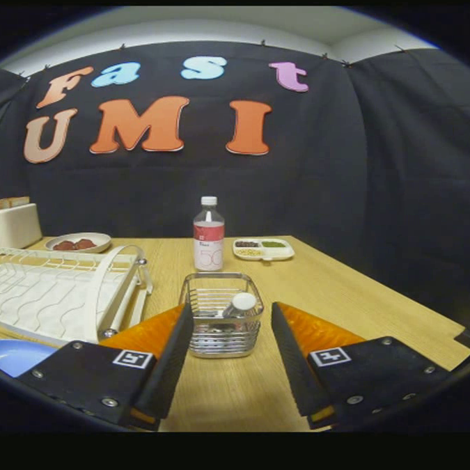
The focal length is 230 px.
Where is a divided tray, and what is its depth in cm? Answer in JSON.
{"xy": [263, 248], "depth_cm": 58.4}
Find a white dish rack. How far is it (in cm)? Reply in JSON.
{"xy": [41, 292], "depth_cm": 30.0}
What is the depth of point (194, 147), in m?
0.692
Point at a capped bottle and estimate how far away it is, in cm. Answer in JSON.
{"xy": [209, 234], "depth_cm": 43.9}
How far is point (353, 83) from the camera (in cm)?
69.7
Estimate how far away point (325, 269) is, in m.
0.475
